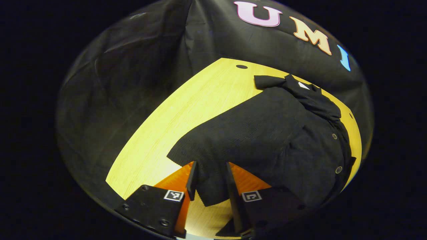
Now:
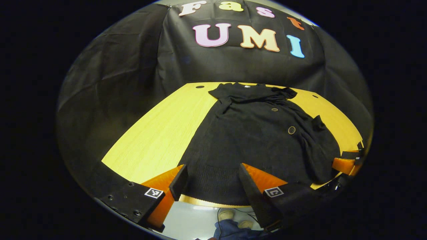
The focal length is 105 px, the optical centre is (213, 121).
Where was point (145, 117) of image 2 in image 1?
[169, 113]
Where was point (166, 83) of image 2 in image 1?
[194, 54]
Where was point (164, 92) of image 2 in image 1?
[190, 64]
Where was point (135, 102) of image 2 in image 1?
[153, 77]
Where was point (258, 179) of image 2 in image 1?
on the gripper
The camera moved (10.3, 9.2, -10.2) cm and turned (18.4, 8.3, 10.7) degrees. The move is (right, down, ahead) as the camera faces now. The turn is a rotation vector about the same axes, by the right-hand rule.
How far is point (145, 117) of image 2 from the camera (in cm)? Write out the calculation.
Match in image 1: (169, 113)
Lens distortion: too large to triangulate
Depth ~ 31.7 cm
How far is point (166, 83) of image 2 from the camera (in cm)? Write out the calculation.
Match in image 1: (194, 54)
Lens distortion: too large to triangulate
Depth ~ 82.0 cm
